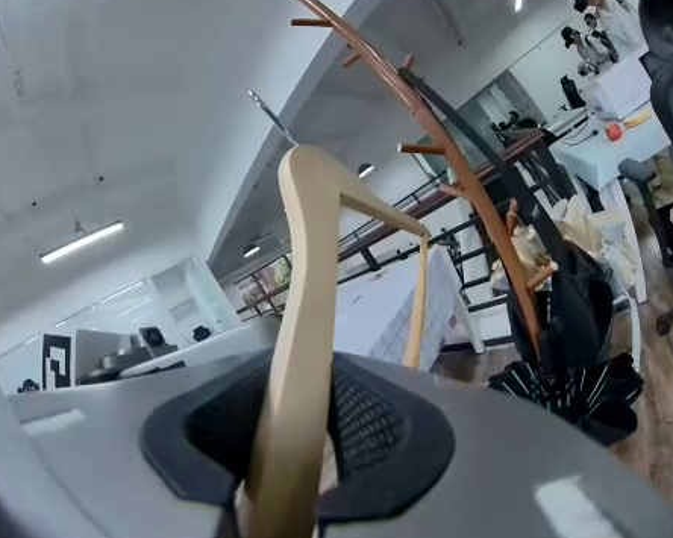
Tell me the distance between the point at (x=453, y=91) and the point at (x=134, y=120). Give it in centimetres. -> About 582.8 cm
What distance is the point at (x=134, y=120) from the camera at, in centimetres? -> About 174.0 cm
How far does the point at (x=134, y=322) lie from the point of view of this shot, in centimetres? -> About 296.1 cm
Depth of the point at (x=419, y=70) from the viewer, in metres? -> About 3.719 m
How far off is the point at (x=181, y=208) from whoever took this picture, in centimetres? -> About 373.9 cm
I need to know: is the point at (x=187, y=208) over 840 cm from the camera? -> No
